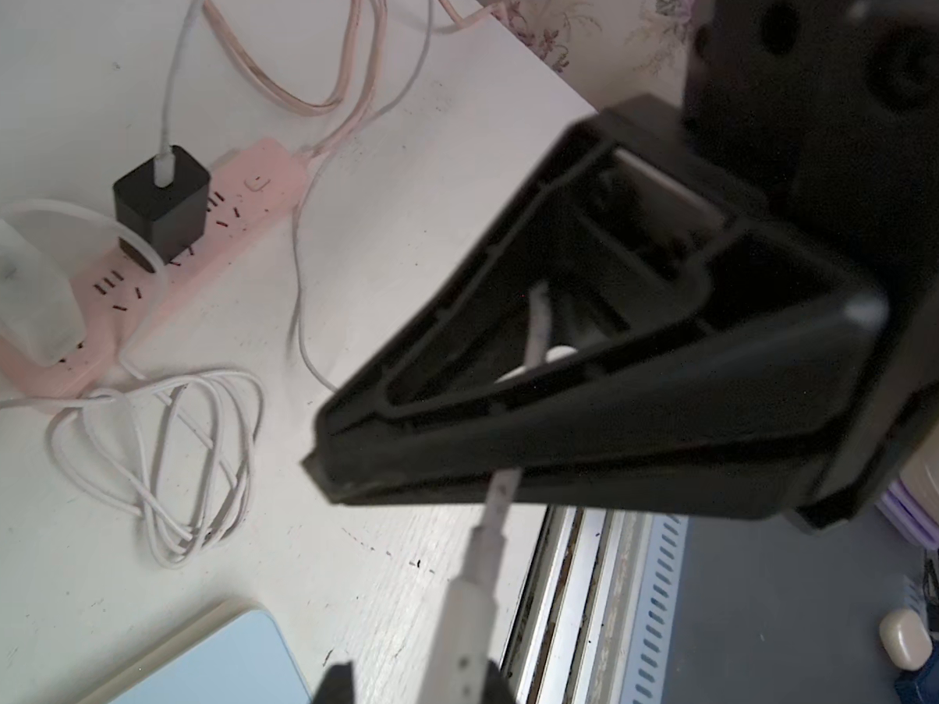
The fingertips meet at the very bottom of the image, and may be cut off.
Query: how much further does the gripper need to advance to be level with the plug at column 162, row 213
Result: Approximately 8.9 inches.
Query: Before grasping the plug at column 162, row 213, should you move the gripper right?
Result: No.
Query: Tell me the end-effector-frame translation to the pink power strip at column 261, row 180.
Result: Left by 4.3 inches, then up by 1.7 inches, then forward by 12.9 inches.
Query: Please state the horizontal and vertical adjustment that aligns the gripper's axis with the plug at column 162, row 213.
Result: Left by 5.3 inches, then up by 1.6 inches.
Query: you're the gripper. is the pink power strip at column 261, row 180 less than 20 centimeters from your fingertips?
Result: No.
